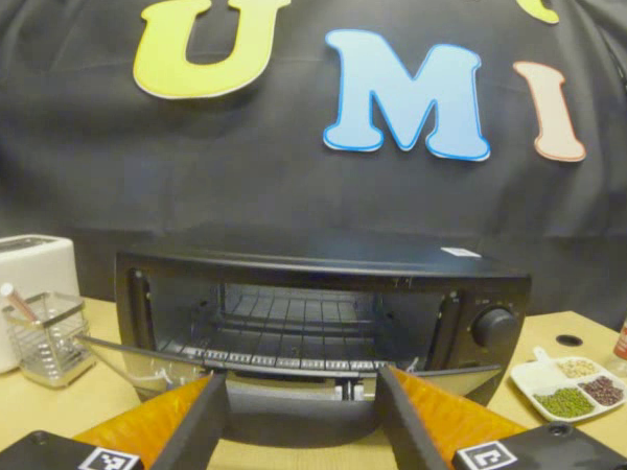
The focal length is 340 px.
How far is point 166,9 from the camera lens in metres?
0.556

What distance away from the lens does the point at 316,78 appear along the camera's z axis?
1.977ft

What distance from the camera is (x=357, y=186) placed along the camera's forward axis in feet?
2.029

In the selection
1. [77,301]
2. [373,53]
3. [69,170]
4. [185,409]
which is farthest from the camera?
[373,53]

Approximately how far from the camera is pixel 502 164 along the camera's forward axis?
2.106 ft

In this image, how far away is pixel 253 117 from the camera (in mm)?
593

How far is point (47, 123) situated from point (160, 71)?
0.970 feet

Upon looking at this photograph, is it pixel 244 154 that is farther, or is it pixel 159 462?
pixel 244 154

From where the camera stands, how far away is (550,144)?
64.6 centimetres

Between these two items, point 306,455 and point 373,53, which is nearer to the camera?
point 306,455

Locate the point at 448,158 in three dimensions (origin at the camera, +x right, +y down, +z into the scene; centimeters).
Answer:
(28.1, -17.6, 63.2)

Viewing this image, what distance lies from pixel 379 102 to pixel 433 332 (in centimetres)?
52.5

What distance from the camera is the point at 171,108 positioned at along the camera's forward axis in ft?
1.859

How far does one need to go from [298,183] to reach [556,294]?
68.6 centimetres

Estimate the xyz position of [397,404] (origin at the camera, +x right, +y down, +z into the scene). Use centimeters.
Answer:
(3.4, 7.6, 11.3)

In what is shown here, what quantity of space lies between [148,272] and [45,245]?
0.276 meters

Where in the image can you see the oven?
[321, 312]

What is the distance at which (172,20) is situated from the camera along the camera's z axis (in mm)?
558
